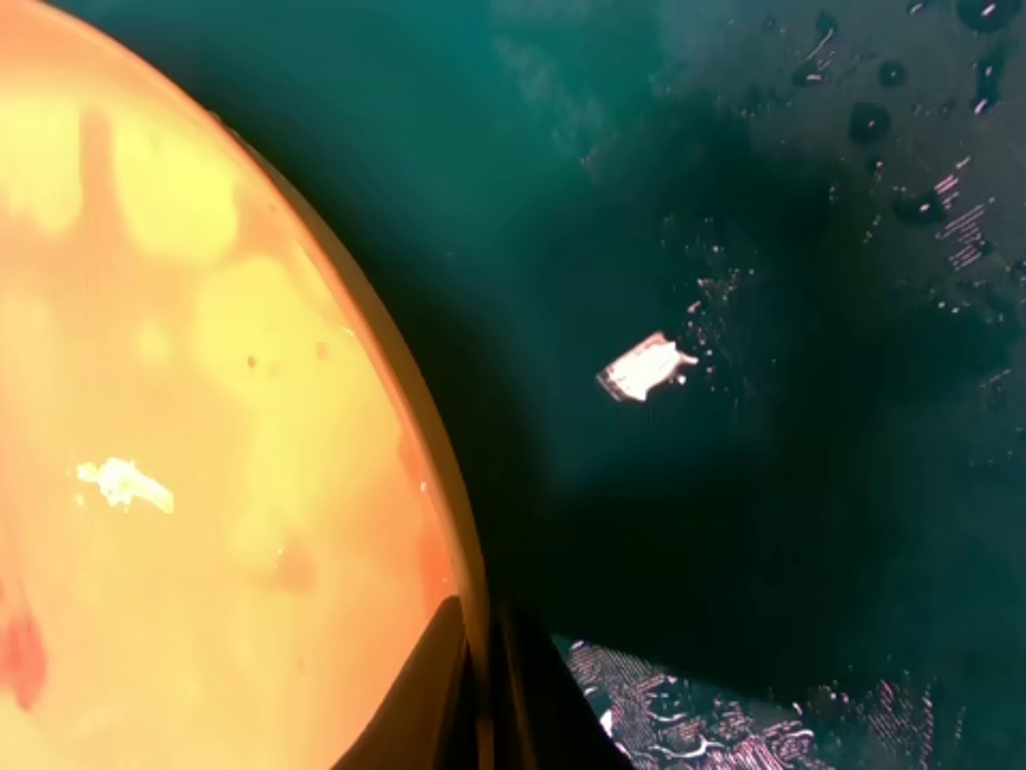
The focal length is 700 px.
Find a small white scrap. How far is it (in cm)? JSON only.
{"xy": [646, 371], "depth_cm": 9.1}
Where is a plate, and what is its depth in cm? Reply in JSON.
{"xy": [84, 428], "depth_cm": 11.5}
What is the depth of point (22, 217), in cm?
11.2
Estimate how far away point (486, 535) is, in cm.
10.4
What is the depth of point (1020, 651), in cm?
8.1
